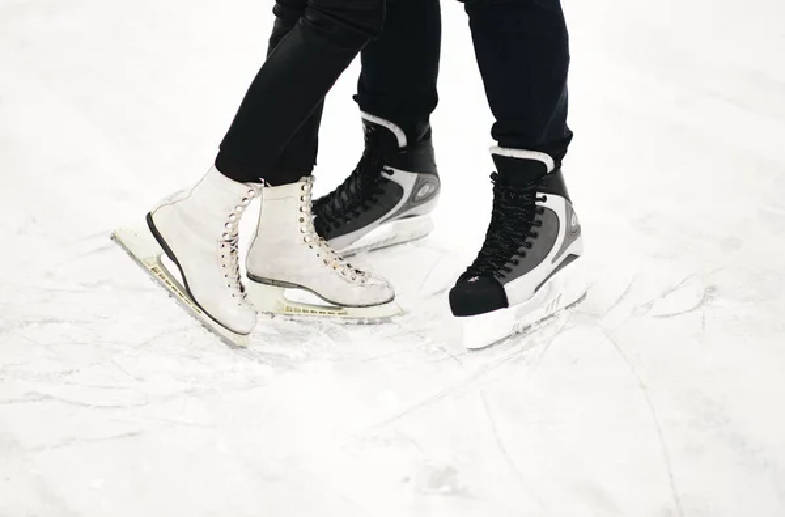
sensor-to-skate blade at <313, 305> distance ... 237 cm.
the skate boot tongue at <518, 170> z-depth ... 228 cm.
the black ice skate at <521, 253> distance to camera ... 231 cm.
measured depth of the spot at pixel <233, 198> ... 218 cm.
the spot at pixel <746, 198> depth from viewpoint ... 282 cm.
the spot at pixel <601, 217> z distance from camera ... 274 cm.
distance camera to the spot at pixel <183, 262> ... 224 cm.
